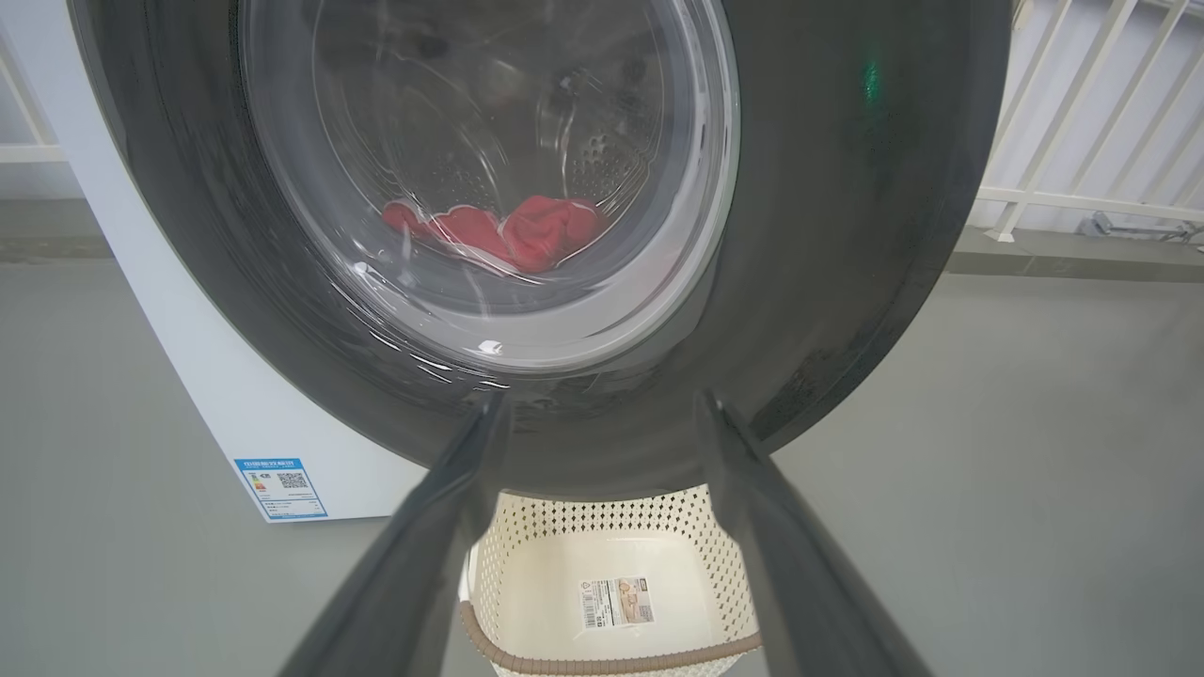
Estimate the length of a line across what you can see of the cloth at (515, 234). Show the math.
Real size ≈ 18.4 cm
Edge pixels: (417, 238), (601, 232)
Apparent size = √((601 − 417)² + (238 − 232)²) = 184 px
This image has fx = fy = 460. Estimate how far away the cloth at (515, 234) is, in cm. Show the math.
Depth = focal length × real size / apparent size = 460 × 18.4 / 184 = 46.0 cm
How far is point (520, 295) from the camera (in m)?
0.453
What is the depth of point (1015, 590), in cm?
58.4
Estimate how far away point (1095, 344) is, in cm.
114.7
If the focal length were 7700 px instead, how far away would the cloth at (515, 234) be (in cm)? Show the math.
Depth = focal length × real size / apparent size = 7700 × 18.4 / 184 = 770.0 cm
